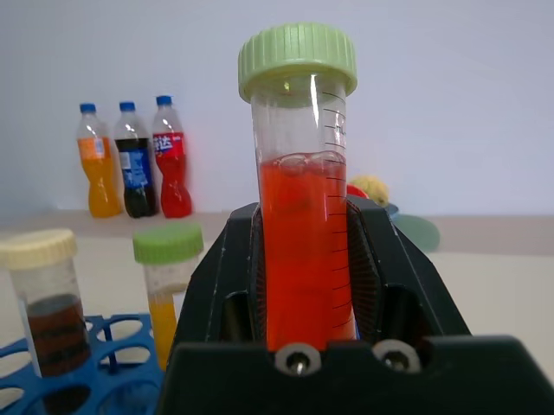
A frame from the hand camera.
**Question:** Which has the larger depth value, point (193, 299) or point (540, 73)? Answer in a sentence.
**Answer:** That's point (540, 73).

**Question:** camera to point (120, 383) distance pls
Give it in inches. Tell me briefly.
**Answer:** Looks like 7.2 inches.

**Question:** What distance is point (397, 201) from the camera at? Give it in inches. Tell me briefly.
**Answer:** Close to 25.4 inches.

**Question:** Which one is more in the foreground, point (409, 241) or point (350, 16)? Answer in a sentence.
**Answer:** Point (409, 241) sits closer.

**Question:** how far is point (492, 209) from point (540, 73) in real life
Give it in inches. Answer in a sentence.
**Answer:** It comes to 9.0 inches.

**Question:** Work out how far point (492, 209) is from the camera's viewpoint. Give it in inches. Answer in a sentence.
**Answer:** It's roughly 23.9 inches from the lens.

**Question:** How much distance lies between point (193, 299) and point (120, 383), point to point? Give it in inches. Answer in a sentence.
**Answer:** My estimate is 6.1 inches.

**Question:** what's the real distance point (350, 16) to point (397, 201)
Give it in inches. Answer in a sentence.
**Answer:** They're about 13.4 inches apart.

